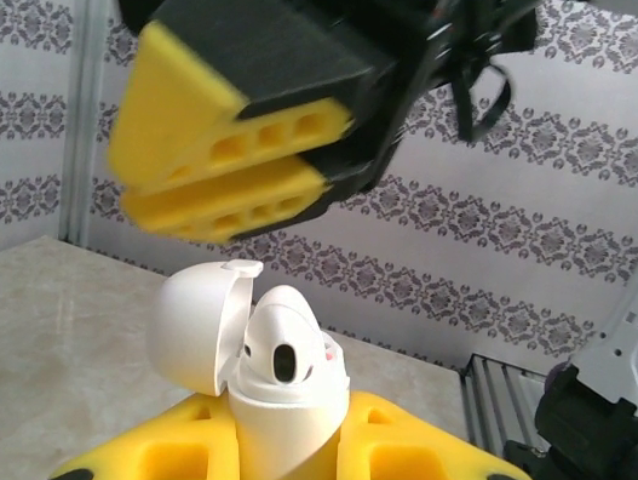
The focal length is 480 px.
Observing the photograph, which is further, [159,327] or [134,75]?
[134,75]

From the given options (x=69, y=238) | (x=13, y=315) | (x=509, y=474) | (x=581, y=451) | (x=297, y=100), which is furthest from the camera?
(x=69, y=238)

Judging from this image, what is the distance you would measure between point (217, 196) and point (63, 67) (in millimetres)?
754

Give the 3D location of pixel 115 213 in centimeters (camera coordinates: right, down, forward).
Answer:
(-36.7, -4.7, 83.6)

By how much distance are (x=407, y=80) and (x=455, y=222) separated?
0.608 m

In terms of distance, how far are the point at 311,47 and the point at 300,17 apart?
0.011 meters

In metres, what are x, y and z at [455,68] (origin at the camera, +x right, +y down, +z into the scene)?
(0.050, -0.063, 0.178)

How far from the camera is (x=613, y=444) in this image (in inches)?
14.90

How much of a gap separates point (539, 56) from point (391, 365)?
1.499ft

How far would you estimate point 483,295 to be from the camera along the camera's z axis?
735 mm

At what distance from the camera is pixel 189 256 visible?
2.705 feet

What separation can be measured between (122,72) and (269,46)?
761 mm

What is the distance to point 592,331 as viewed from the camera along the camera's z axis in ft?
2.348

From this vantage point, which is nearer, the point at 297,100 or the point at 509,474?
the point at 509,474

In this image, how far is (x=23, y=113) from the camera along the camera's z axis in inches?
27.11

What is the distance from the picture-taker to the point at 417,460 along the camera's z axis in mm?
70

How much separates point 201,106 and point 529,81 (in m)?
0.655

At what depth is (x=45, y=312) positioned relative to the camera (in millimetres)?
572

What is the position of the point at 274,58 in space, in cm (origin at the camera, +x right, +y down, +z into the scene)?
(-1.1, -4.4, 11.5)

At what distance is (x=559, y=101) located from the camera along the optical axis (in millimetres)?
657

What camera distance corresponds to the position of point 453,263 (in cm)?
73.3

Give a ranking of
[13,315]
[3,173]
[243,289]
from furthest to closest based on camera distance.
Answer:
[3,173] > [13,315] > [243,289]

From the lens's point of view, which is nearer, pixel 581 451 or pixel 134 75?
pixel 134 75
